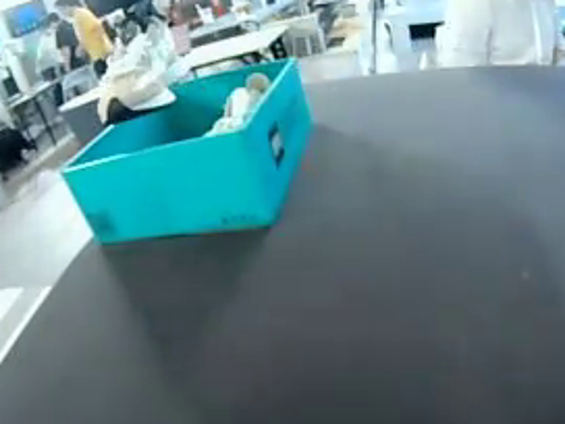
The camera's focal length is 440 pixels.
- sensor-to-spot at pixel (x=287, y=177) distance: 664 mm
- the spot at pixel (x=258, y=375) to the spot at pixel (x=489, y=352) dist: 207 mm
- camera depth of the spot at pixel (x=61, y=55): 4731 mm
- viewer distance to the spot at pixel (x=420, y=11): 1923 mm
